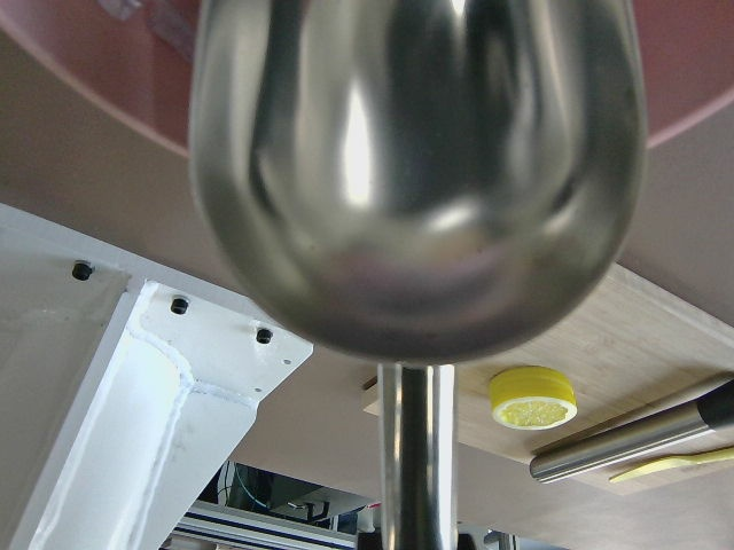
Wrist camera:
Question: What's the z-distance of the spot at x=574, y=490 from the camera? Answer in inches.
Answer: Maybe 24.2 inches.

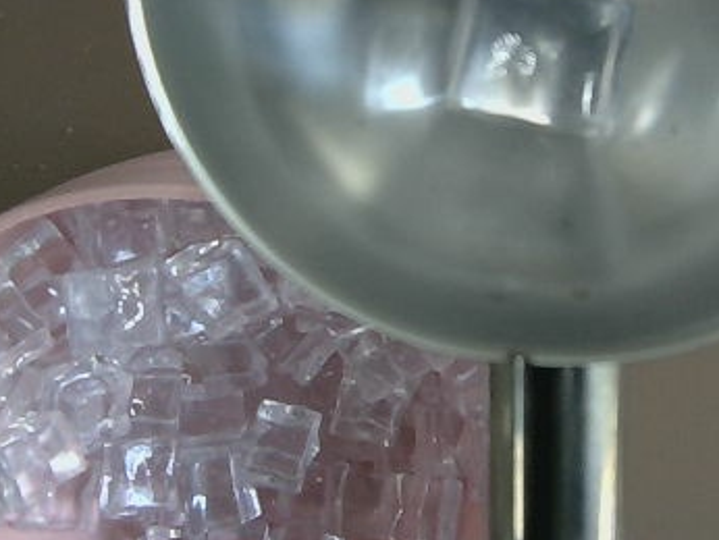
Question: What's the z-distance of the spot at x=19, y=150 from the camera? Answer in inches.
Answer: Maybe 13.7 inches.

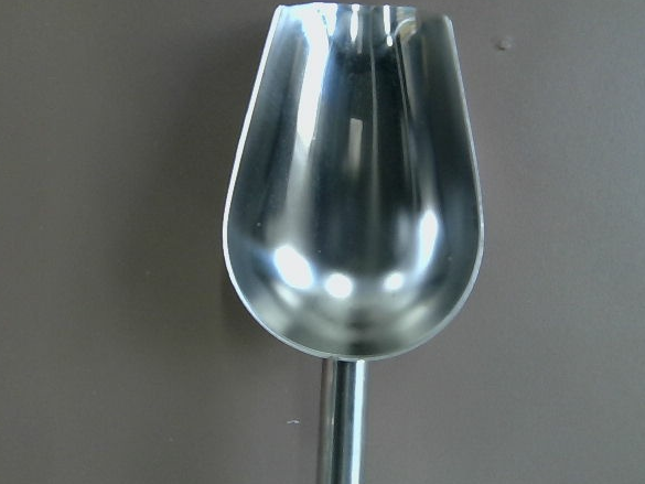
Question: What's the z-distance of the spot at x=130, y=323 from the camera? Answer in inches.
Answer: Maybe 9.5 inches.

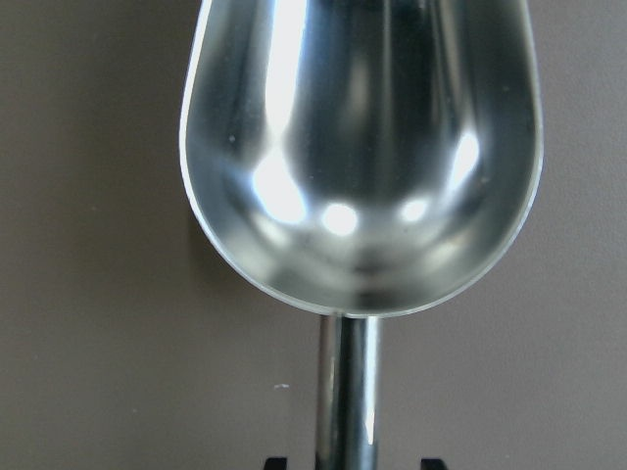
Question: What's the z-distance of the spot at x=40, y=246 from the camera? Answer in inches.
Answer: Maybe 6.6 inches.

